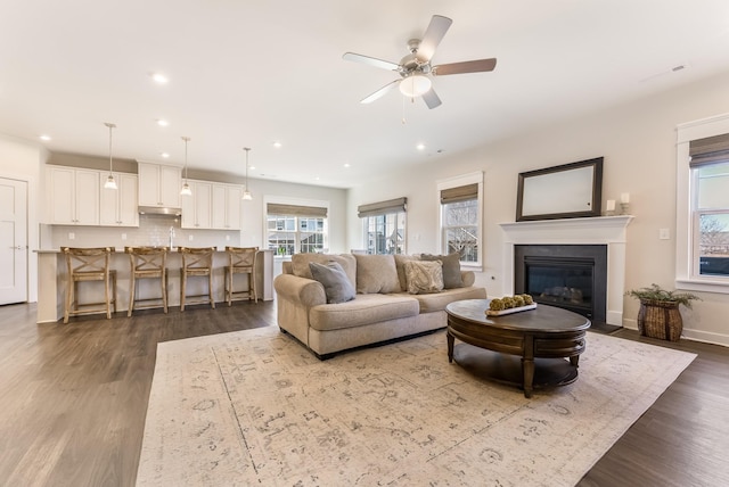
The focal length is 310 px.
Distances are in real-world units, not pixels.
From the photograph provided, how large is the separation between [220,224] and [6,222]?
3174 millimetres

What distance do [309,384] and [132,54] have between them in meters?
3.12

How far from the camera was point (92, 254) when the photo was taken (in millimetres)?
4105

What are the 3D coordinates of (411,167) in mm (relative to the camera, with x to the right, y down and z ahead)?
(1020, -1635, 6695)

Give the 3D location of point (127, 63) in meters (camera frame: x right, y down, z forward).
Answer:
(-2.14, -1.63, 2.79)

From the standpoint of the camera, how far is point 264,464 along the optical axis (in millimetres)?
1418

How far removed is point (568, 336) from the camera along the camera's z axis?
2078 millimetres

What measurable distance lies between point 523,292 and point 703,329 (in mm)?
1809

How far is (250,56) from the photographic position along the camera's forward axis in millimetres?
2738

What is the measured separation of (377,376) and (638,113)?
419 centimetres

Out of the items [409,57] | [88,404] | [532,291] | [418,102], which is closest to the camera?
[88,404]

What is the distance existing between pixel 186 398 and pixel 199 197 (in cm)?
553

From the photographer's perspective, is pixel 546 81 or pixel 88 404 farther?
pixel 546 81

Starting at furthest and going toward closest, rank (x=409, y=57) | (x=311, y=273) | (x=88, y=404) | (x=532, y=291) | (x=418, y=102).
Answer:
(x=532, y=291) → (x=418, y=102) → (x=311, y=273) → (x=409, y=57) → (x=88, y=404)

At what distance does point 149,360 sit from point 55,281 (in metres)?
2.46

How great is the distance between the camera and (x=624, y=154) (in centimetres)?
373

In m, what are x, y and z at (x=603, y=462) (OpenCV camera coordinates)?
(1.12, 1.03, 1.46)

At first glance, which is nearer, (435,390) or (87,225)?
(435,390)

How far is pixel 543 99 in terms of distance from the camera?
141 inches

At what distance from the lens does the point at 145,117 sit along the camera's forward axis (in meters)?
3.99

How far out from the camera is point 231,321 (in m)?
4.07

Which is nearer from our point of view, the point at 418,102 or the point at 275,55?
the point at 275,55

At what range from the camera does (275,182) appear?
7.89 metres
